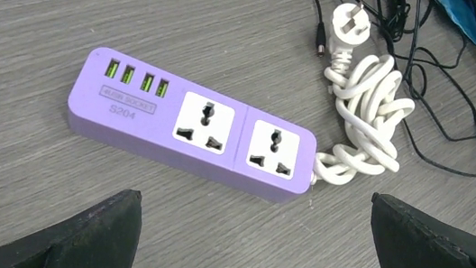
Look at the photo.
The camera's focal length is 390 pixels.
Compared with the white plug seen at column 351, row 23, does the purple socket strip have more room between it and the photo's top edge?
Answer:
yes
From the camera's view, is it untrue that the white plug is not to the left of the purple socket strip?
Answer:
no
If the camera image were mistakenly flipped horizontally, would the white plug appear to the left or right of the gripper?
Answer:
left
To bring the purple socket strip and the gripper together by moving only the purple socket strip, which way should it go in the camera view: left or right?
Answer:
right
